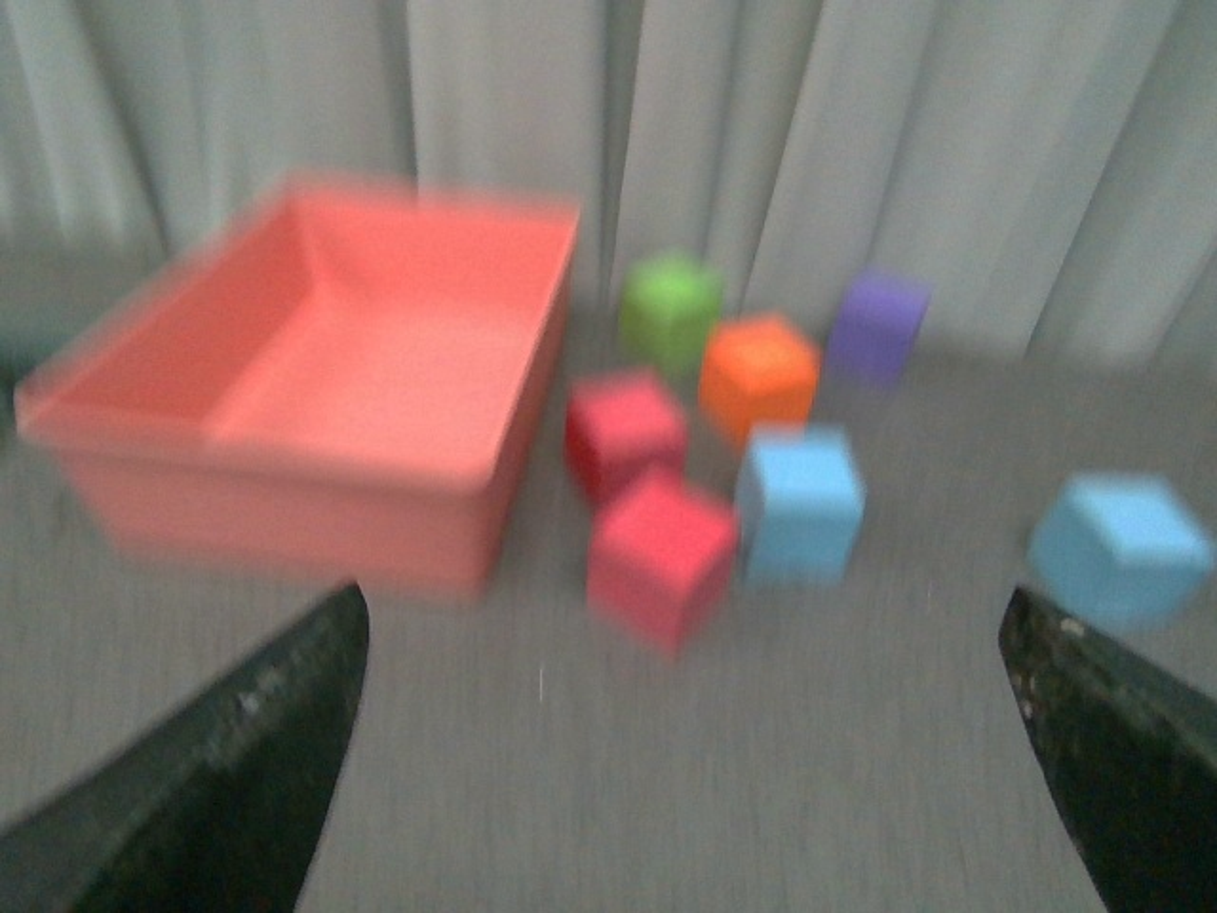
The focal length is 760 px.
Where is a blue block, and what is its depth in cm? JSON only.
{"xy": [1122, 552], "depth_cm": 40.6}
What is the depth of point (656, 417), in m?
0.464
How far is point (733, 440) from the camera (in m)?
0.551
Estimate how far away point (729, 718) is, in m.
0.378
